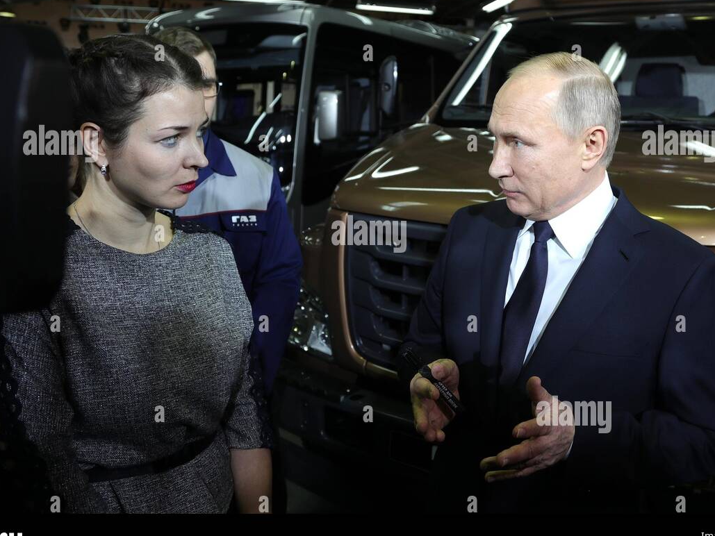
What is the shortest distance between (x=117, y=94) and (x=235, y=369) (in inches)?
26.3

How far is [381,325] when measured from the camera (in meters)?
3.06

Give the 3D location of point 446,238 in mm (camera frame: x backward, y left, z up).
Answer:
(-2174, -252, 84)

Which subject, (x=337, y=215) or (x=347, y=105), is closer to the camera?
(x=337, y=215)

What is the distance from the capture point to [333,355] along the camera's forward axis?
317 cm

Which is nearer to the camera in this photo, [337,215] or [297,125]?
[337,215]

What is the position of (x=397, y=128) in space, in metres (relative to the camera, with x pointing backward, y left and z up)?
(-8.15, -0.43, 1.48)

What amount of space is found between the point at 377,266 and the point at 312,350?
487 mm

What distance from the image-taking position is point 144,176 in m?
1.67

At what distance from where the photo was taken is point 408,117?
879 centimetres

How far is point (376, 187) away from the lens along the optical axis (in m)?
3.01

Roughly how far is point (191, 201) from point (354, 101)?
218 inches

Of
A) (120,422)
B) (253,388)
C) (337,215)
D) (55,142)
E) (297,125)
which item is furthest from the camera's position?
(297,125)

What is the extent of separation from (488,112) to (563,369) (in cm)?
195

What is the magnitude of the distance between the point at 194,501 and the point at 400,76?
7.54 m

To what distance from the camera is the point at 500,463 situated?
165 centimetres

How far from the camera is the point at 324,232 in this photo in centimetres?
318

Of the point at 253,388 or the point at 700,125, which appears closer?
the point at 253,388

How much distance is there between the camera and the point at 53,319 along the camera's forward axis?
1509 mm

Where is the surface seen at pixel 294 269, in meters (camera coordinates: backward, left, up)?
(-2.84, 0.23, -0.01)

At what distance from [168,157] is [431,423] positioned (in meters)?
0.90

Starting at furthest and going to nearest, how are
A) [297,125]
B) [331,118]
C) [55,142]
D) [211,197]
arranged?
[297,125]
[331,118]
[211,197]
[55,142]
